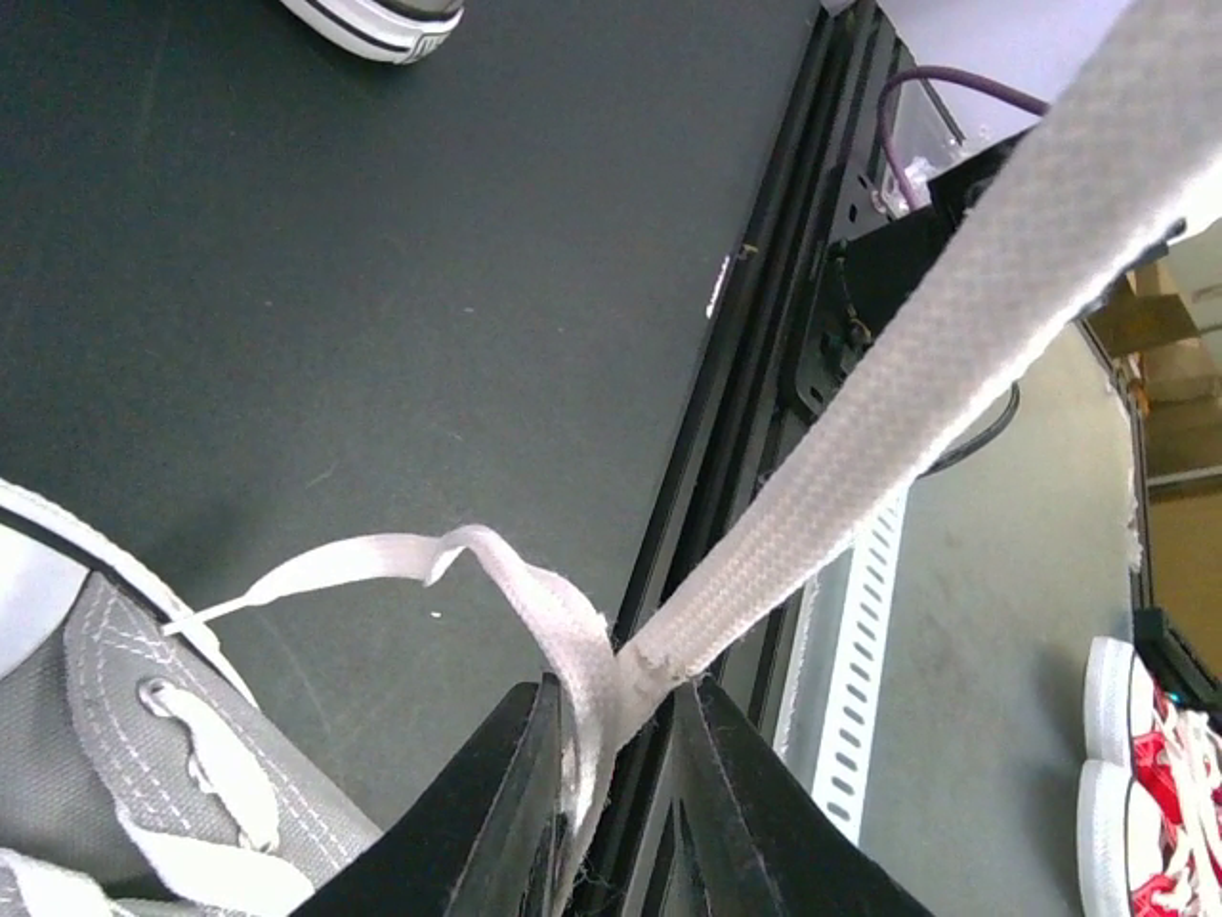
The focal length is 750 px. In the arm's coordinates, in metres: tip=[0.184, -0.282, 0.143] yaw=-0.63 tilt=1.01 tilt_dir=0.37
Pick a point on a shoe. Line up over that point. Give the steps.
Shoe: at (379, 29)
Going straight down, the gripper lands at: (618, 722)
Error right in the image ≈ -0.010 m
Error up in the image ≈ 0.213 m
Image right, in the arm's axes = (cos(yaw), sin(yaw)) = (cos(-0.63), sin(-0.63)) = (0.808, -0.589)
Image up, in the arm's axes = (-sin(yaw), cos(yaw)) = (0.589, 0.808)
Move = error right × image right + error up × image up = -0.010 × (0.808, -0.589) + 0.213 × (0.589, 0.808) = (0.117, 0.178) m
Target = tip + move = (0.184, -0.282) + (0.117, 0.178) = (0.301, -0.104) m
Distance to move = √(0.117² + 0.178²) = 0.213 m
Lined up before the move (within 0.02 m)? 0.213 ≥ 0.02, so no
